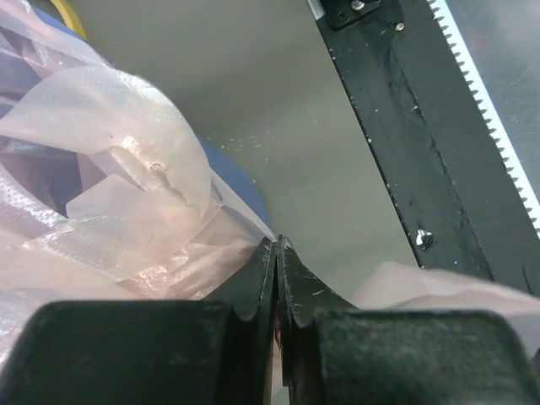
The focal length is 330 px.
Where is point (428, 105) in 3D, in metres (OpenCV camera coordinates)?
(0.163, -0.103, 0.346)

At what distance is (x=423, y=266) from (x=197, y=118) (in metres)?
0.308

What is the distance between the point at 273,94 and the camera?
383 millimetres

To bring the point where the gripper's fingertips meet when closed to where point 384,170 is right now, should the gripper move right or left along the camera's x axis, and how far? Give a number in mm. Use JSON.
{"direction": "right", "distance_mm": 118}

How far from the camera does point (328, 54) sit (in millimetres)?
372

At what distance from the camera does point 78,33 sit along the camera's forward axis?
16.49 inches

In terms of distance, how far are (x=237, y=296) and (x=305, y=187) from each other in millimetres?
298

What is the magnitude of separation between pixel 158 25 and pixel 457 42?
1.153ft

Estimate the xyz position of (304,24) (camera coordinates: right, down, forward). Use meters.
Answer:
(0.035, -0.207, 0.378)

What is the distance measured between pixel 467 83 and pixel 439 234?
16.0 centimetres

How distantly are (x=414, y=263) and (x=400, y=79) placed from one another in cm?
19.8

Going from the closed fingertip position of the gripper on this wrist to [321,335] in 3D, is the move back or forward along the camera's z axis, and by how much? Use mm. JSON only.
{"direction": "back", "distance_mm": 116}

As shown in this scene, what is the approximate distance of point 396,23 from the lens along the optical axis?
35.3 cm

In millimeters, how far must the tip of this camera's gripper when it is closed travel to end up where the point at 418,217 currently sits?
251

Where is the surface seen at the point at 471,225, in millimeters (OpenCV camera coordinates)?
(203, 23, 337)

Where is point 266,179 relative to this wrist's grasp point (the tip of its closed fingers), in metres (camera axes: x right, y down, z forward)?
(-0.010, -0.047, 0.234)

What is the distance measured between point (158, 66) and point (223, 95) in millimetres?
97

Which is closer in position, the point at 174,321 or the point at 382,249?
the point at 174,321

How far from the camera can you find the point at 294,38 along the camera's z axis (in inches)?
14.96

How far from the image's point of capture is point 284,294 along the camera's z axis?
0.284 feet

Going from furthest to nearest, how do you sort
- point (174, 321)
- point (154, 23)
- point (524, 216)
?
1. point (154, 23)
2. point (524, 216)
3. point (174, 321)

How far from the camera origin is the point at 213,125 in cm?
39.6

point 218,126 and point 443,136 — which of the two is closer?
point 443,136

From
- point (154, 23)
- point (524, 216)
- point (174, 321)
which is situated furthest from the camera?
point (154, 23)

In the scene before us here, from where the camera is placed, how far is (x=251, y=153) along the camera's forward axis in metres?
0.387

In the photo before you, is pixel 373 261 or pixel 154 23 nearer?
pixel 373 261

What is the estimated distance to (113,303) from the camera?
0.035 m
